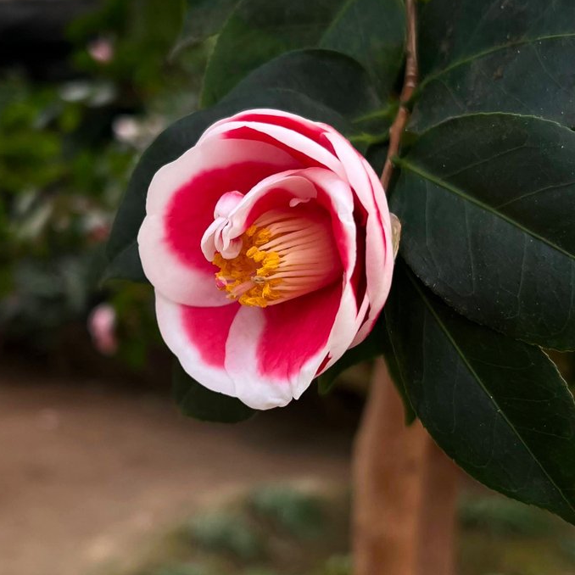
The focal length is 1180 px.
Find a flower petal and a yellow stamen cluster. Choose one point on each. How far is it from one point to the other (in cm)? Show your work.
Flower petal: at (371, 231), depth ≈ 26.8 cm
Yellow stamen cluster: at (280, 259), depth ≈ 28.6 cm
Offset across the image ≈ 2.1 cm
Depth offset = 28.6 - 26.8 = 1.8 cm
Straight-line distance = sqrt(offset across the image^2 + depth offset^2) = sqrt(2.1^2 + 1.8^2) = 2.8 cm
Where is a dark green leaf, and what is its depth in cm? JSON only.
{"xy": [259, 89], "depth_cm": 31.3}
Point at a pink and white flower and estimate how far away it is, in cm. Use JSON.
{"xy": [265, 254], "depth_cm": 28.5}
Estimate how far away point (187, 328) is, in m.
0.30
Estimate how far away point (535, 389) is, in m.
0.28
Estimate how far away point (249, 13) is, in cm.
34.4
